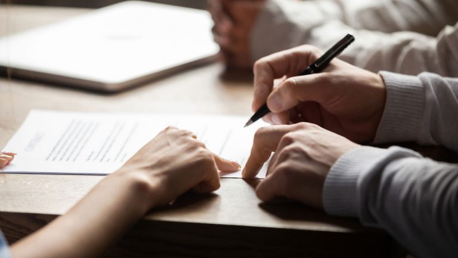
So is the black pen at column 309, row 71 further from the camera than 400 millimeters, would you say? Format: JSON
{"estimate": true}
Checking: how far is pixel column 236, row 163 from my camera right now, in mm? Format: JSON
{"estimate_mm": 760}
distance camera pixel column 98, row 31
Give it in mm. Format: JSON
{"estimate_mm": 1131}
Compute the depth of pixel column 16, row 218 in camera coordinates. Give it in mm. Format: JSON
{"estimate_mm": 690}
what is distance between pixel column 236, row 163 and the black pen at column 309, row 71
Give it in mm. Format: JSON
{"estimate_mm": 127}
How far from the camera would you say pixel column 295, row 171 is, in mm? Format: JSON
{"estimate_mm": 688}
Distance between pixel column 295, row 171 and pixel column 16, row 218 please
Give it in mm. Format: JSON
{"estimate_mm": 222}
